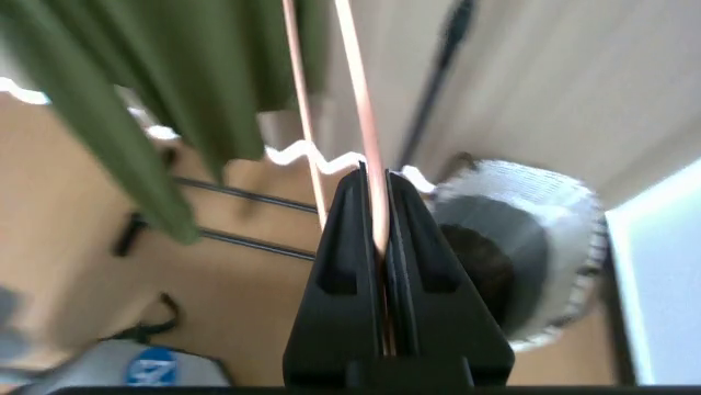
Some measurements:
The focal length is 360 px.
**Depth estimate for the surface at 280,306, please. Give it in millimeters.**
Approximately 1004 millimeters.

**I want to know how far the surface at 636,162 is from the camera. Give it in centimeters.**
About 103.6 centimeters from the camera.

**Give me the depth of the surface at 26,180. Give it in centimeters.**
The depth is 109.2 centimeters.

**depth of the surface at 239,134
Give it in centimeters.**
Somewhere near 74.3 centimeters.

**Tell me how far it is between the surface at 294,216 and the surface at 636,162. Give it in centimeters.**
Estimated: 103.2 centimeters.

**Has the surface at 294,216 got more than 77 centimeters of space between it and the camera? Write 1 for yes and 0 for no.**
1

